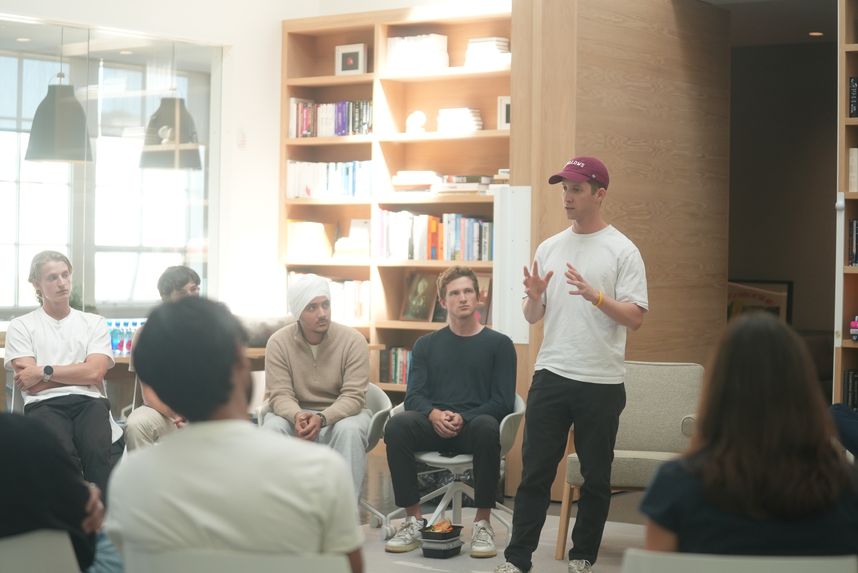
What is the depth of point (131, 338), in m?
10.11
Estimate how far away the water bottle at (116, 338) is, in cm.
1006.0
